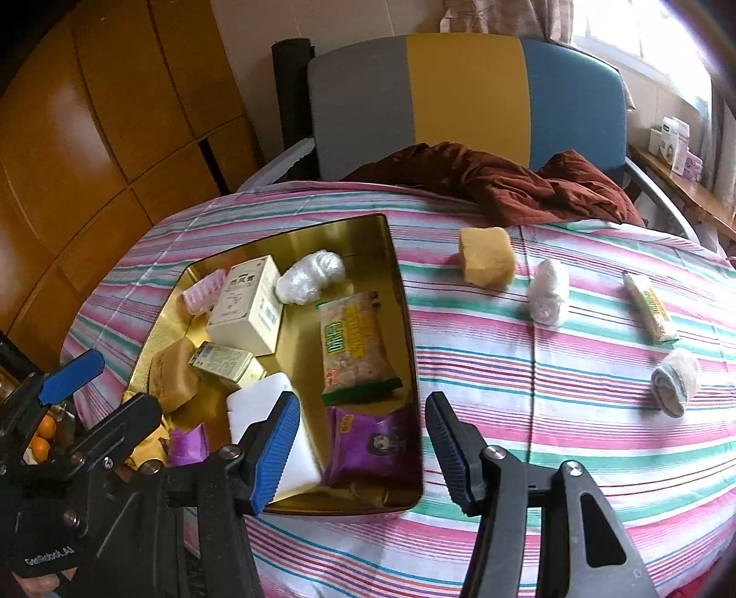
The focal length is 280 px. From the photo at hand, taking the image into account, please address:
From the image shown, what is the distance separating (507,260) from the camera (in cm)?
24.1

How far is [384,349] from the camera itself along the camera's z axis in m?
0.223

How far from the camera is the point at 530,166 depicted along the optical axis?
2.230 ft

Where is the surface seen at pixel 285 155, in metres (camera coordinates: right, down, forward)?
(-0.253, -0.553, 0.802)

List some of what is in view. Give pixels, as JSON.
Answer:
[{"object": "sock", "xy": [675, 382]}, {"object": "tube", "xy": [650, 306]}]

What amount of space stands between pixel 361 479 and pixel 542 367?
17.1 cm

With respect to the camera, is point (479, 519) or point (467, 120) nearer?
point (479, 519)

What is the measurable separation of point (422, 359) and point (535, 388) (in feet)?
0.328

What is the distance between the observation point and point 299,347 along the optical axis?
26.4 centimetres

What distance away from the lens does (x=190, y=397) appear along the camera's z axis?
0.230m

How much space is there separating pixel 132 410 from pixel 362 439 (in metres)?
0.128

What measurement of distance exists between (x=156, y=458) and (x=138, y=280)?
18.58 inches

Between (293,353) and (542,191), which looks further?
(542,191)

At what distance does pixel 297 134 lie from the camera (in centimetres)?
94.7

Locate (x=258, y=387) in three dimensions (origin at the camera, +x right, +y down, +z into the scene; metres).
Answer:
(-0.084, 0.054, 0.215)

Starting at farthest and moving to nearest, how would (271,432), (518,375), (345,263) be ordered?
(345,263) > (518,375) > (271,432)

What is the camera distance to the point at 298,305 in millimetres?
300

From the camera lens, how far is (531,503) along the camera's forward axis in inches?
2.43
